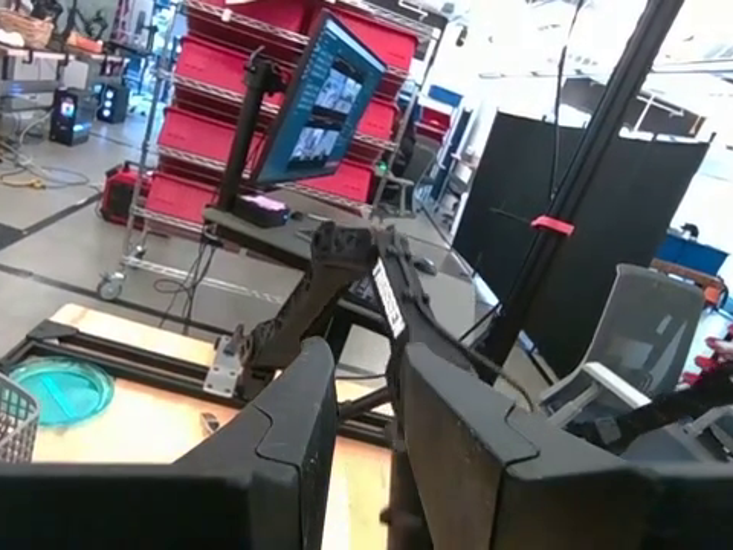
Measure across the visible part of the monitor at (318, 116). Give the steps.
True size ≈ 40.7 cm
Edge pixels: (290, 181), (354, 37)
Apparent size = sqrt((354 - 290)^2 + (181 - 37)^2) = 158 px
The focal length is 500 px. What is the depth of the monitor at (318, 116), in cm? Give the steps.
Distance = focal length * true size / apparent size = 500 * 40.7 / 158 = 128.8 cm
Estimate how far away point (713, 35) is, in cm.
358.8
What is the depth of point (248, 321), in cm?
253.9
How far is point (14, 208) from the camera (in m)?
3.068
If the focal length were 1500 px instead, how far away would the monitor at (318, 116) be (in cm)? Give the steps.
Distance = focal length * true size / apparent size = 1500 * 40.7 / 158 = 386.4 cm
